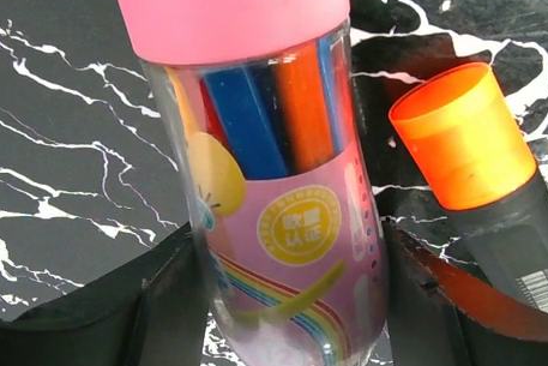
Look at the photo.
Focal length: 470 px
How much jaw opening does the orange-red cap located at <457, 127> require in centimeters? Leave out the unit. 2.5
